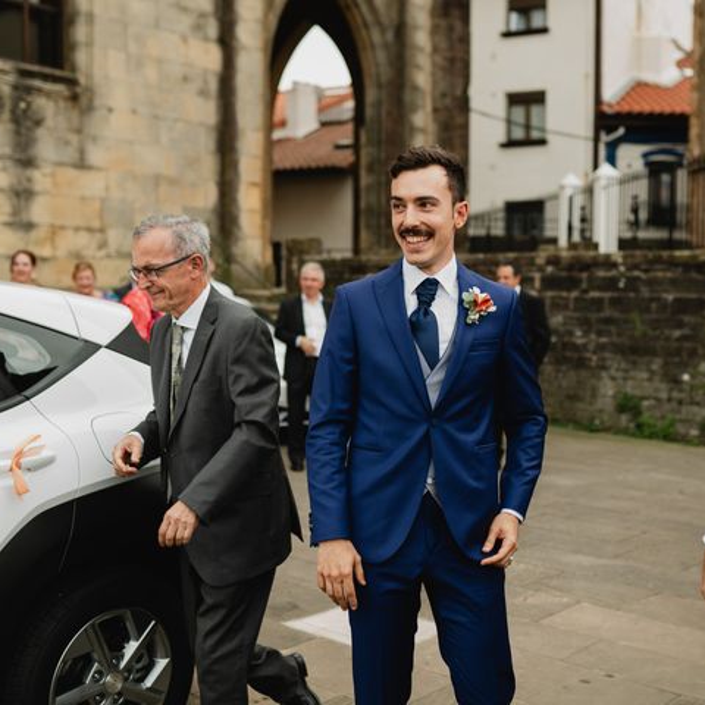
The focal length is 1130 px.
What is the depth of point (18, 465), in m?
3.463
